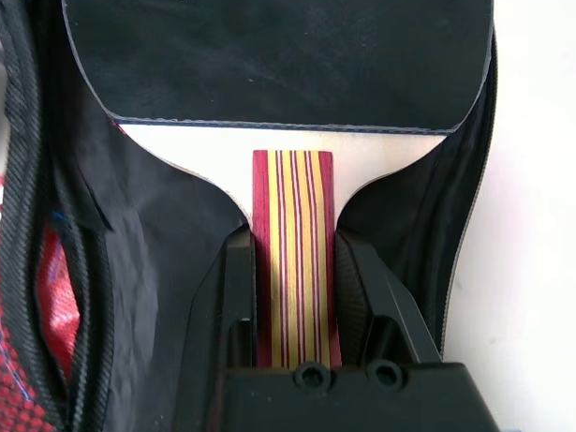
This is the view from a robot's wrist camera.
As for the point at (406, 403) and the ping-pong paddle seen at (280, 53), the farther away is the ping-pong paddle seen at (280, 53).
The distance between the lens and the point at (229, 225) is 5 inches.
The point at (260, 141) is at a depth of 5 inches.
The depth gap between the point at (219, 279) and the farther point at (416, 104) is 1 inch.
